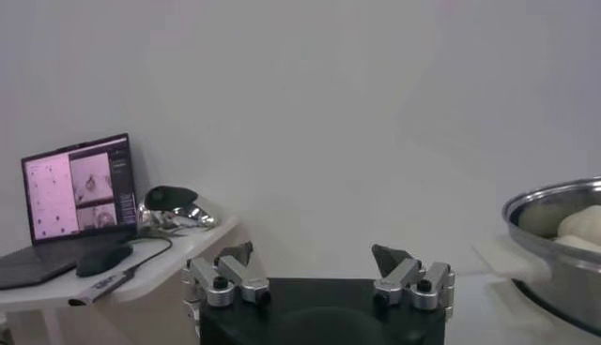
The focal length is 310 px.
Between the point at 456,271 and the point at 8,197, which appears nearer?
the point at 456,271

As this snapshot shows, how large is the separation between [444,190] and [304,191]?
297 millimetres

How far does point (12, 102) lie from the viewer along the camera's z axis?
3.010ft

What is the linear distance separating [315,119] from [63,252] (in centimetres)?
64.8

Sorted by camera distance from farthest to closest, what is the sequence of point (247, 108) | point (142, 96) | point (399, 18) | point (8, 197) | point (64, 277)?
point (8, 197) → point (142, 96) → point (247, 108) → point (399, 18) → point (64, 277)

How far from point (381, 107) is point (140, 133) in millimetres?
618

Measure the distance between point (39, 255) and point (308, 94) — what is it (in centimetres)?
74.0

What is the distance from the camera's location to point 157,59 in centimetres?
78.4

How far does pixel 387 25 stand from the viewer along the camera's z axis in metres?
0.64

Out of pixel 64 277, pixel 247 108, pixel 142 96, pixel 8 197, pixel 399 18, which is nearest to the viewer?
pixel 64 277

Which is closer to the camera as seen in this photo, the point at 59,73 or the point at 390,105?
the point at 390,105

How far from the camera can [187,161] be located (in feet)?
2.57

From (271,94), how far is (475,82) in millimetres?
427

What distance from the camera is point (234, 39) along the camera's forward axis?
72.6 cm

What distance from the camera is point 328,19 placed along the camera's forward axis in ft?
2.19

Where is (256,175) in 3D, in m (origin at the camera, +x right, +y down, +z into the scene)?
(-0.104, -0.004, 0.739)

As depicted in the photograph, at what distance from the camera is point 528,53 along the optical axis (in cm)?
58.9

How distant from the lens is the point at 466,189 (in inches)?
24.70

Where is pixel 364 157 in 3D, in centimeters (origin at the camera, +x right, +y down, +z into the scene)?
(13.9, -4.5, 67.2)

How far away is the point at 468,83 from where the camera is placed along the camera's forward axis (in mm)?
615

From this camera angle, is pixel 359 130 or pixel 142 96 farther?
pixel 142 96

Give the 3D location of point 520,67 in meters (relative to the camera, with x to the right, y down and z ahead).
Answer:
(0.426, -0.214, 0.594)

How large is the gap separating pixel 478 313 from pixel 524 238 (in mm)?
283
